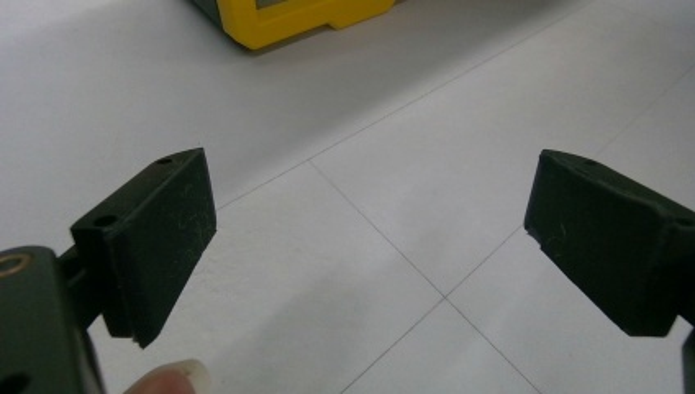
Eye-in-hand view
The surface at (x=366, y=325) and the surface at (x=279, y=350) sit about 3.3 centimetres from each other.
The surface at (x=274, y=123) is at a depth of 19.8 centimetres.
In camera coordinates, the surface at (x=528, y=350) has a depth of 13.1 centimetres.
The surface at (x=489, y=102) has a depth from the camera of 21.8 centimetres.
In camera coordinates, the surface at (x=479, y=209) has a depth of 16.9 centimetres.
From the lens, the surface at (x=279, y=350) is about 12.8 centimetres away.
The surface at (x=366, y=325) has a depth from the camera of 13.4 centimetres.
